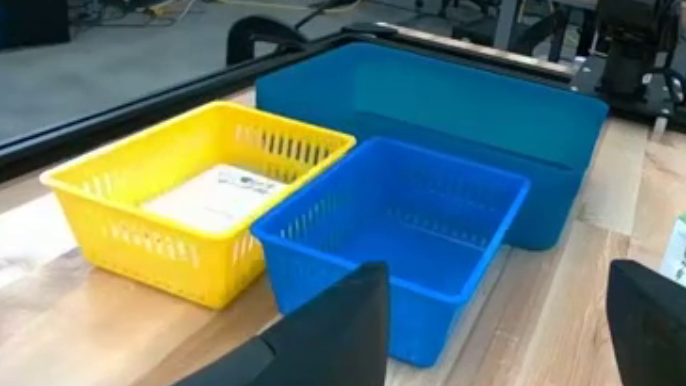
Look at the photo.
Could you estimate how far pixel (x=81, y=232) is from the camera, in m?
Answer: 0.350 meters or so.
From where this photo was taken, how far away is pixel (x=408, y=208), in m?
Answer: I'd estimate 0.424 meters.
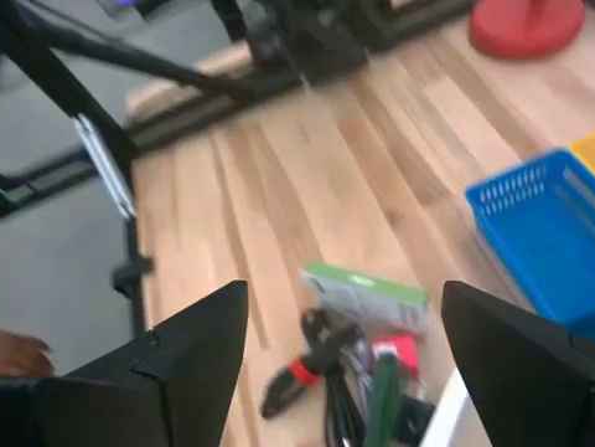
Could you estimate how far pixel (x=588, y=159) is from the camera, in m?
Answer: 0.415 meters or so.
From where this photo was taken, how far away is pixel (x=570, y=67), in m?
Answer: I'd estimate 0.520 meters.
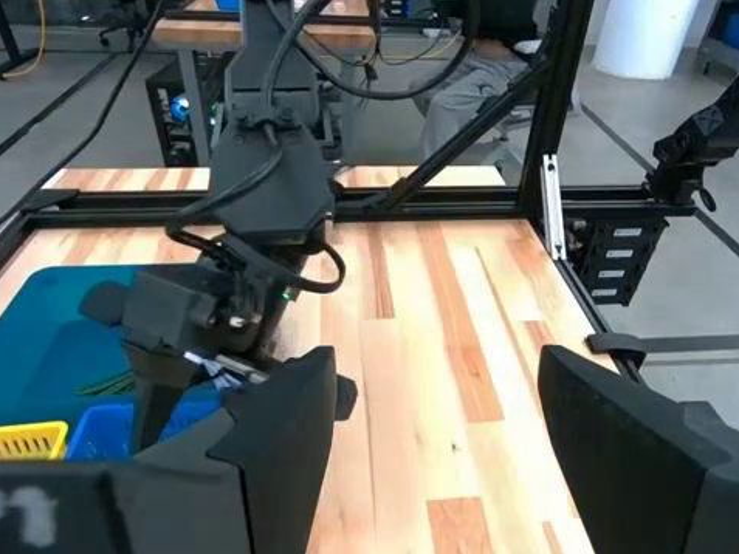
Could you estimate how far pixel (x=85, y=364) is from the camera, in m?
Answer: 0.527 meters or so.
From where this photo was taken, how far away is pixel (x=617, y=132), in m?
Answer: I'd estimate 3.468 meters.
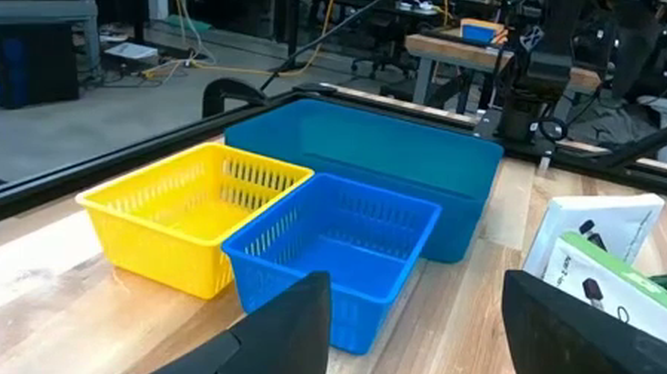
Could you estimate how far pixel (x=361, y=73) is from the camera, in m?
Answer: 4.661 meters or so.
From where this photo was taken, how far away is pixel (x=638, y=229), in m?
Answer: I'd estimate 0.322 meters.
